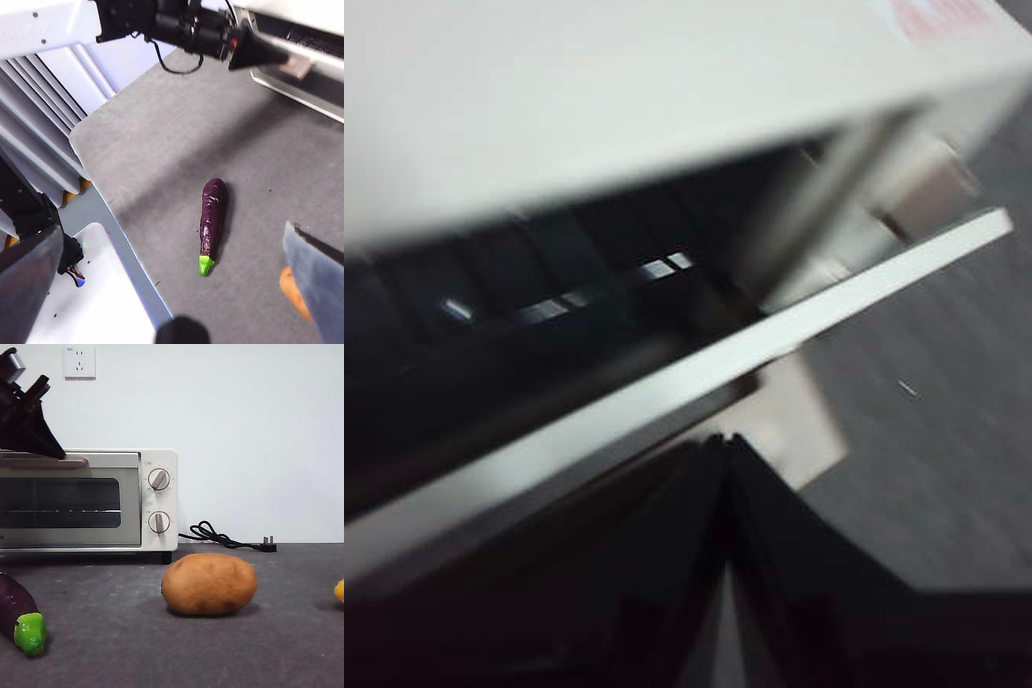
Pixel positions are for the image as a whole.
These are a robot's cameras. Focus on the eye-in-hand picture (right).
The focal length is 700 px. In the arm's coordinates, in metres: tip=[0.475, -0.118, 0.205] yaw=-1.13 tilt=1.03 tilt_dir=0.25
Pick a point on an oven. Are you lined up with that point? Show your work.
Oven: at (605, 86)
Spot straight below the gripper: (579, 679)
Error right in the picture ≈ -0.033 m, after correcting for the viewing angle (in raw pixels, the point is right of the landing spot)
Error up in the picture ≈ 0.069 m
Picture right, in the arm's axes = (cos(yaw), sin(yaw)) = (cos(-1.13), sin(-1.13)) = (0.427, -0.904)
Picture up, in the arm's axes = (-sin(yaw), cos(yaw)) = (0.904, 0.427)
Move = error right × picture right + error up × picture up = -0.033 × (0.427, -0.904) + 0.069 × (0.904, 0.427) = (0.048, 0.059) m
New position = tip + move = (0.475, -0.118) + (0.048, 0.059) = (0.523, -0.059) m
Distance to move = √(0.048² + 0.059²) = 0.076 m
Lined up (within 0.02 m)? 0.076 ≥ 0.02, so no
